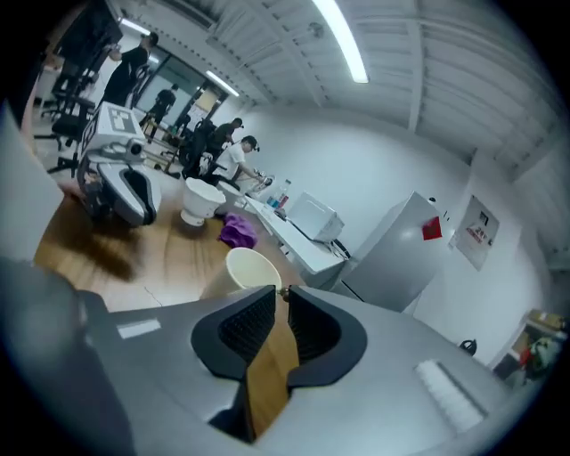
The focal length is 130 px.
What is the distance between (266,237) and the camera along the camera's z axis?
20.90 inches

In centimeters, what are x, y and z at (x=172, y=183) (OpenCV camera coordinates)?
(-37.6, -14.3, 36.3)

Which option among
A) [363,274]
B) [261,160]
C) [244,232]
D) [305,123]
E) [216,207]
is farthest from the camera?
[261,160]

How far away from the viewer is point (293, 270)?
435mm

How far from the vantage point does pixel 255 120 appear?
2829 mm

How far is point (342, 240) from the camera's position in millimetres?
1387

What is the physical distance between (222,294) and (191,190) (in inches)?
8.52

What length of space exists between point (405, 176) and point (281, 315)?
5.634 ft

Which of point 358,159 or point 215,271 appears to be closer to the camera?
point 215,271

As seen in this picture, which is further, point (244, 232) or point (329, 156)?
point (329, 156)

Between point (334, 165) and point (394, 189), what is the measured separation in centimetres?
78.3

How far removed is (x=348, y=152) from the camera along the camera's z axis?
1505mm

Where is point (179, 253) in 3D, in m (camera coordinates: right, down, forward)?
(-0.185, 0.049, 0.199)

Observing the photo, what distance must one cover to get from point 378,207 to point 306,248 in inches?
42.56

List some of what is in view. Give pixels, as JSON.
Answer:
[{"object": "mug", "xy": [245, 272]}]

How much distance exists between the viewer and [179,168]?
2.102m

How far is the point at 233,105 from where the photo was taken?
298.8 centimetres

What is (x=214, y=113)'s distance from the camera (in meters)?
2.963
